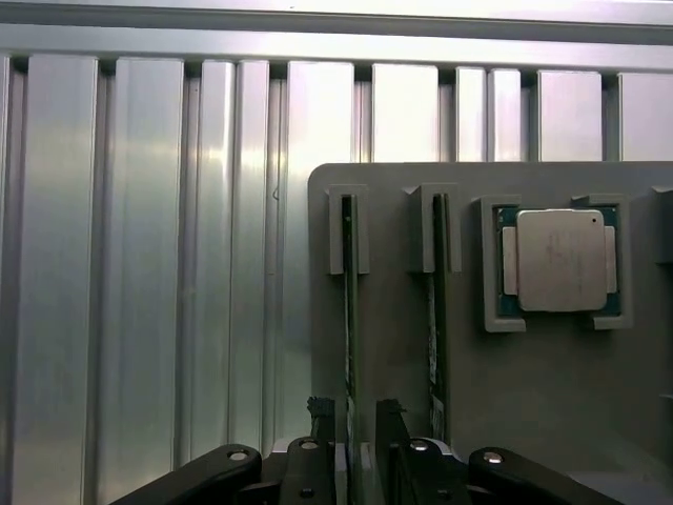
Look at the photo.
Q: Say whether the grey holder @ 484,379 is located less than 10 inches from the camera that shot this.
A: Yes.
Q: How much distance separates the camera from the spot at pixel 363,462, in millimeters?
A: 167 millimeters.
